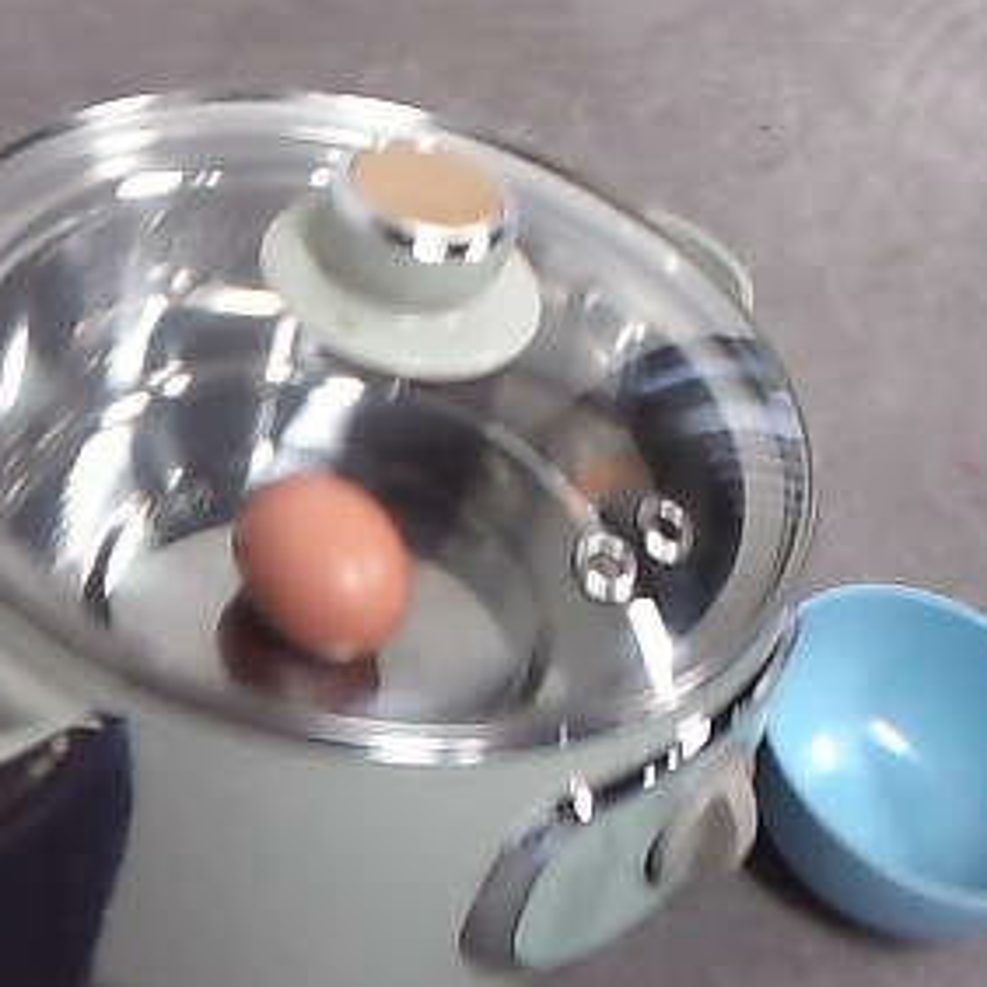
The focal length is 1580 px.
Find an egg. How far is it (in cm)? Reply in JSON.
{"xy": [320, 554], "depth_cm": 43.1}
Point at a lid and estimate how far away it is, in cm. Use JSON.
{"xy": [180, 302], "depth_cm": 45.9}
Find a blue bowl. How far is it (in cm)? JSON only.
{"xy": [936, 775], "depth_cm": 53.1}
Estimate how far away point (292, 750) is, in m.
0.324
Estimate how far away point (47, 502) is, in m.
0.436
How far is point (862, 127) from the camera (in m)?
0.881
